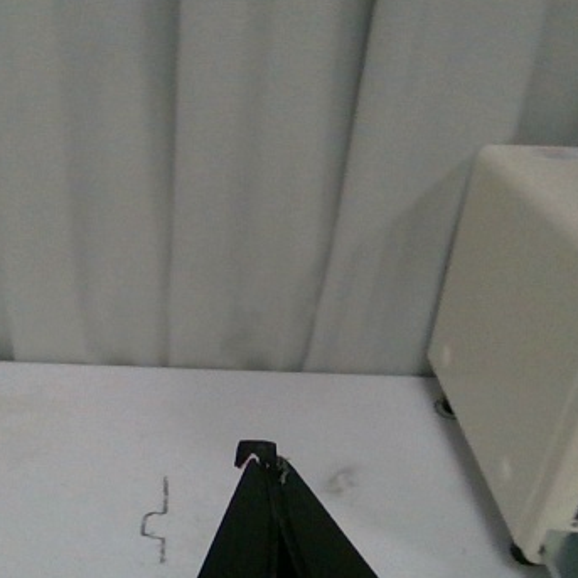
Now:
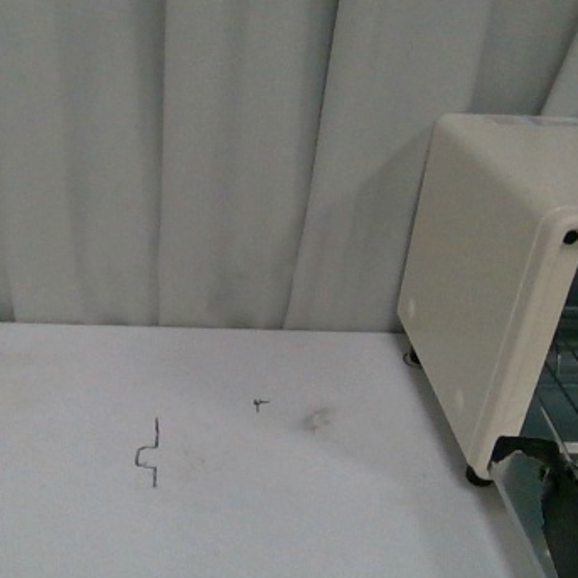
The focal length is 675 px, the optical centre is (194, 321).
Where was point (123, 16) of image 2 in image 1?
[133, 28]
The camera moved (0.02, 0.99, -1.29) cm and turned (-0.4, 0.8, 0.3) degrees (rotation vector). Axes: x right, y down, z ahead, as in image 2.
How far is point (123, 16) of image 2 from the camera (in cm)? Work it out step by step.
In image 1: (133, 28)
Lens distortion: small
With the camera's turn undone = (133, 28) rotated by (0.4, -0.8, -0.3) degrees = (122, 22)
Disparity in y = 22 - 16 = 6 px, too small to triangulate
Depth by eye: about 44.6 cm
